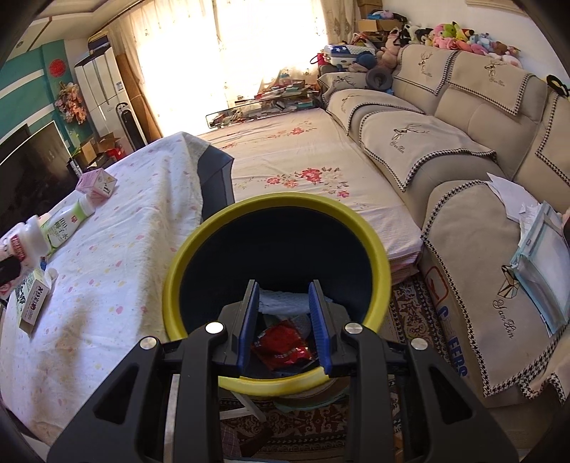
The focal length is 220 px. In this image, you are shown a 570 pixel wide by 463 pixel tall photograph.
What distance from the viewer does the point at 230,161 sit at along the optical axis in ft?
1.683

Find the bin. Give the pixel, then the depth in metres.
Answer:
(278, 203), 0.282 metres

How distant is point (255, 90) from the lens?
2.274m

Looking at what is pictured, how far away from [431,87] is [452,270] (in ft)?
4.280

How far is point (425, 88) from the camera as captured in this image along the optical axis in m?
1.039

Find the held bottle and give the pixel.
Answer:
[18,242]

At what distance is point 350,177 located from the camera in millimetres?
1091

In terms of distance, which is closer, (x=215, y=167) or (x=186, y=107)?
(x=215, y=167)

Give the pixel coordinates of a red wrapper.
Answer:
(283, 347)

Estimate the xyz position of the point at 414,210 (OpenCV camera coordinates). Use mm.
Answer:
(527, -90, 761)

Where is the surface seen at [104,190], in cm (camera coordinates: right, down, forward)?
(-32.6, -7.8, 29.8)

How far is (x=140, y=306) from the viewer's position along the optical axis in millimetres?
152

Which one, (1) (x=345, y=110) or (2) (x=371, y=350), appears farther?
(1) (x=345, y=110)

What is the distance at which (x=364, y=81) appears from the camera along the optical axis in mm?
1485

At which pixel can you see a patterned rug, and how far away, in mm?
(410, 321), 720 mm

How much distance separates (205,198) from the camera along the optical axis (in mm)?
497

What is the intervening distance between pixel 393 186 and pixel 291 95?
68.54 inches

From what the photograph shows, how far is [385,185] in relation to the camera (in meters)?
0.996

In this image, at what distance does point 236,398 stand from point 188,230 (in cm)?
66.9

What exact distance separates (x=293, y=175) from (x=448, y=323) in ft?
3.417

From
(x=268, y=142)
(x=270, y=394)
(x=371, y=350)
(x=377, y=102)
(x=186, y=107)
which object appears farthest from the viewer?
(x=186, y=107)
